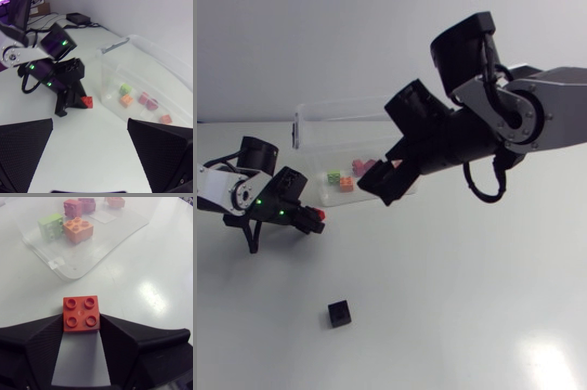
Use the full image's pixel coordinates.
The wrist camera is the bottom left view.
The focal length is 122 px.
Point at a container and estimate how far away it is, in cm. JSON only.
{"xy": [92, 250], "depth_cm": 16.2}
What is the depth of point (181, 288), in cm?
13.1
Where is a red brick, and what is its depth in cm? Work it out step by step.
Location: (82, 312)
Edge pixels: (62, 315), (99, 313)
Span in the image = √((99 − 62)² + (315 − 313)²) = 37 px
Physical span ≈ 3.1 cm
Depth = focal length × physical span ÷ span in the image = 122 × 3.1 ÷ 37 = 10.2 cm
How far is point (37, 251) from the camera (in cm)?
16.5
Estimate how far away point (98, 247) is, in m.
0.166
